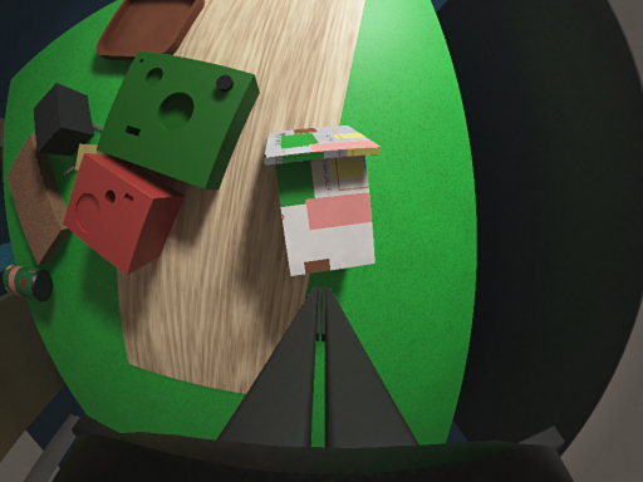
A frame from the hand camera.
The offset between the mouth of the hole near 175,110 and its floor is 1.4 cm.
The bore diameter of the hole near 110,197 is 1.5 cm.
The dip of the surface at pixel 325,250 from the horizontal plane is 0°.
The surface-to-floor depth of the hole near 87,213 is 0.3 cm.
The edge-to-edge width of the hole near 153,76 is 2.3 cm.
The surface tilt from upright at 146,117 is 90°.
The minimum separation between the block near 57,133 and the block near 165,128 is 6.5 cm.
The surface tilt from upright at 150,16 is 90°.
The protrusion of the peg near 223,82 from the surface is 0.7 cm.
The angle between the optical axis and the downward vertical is 13°.
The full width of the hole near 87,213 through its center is 4.2 cm.
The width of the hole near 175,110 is 4.2 cm.
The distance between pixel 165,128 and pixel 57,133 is 16.3 cm.
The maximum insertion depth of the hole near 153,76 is 0.7 cm.
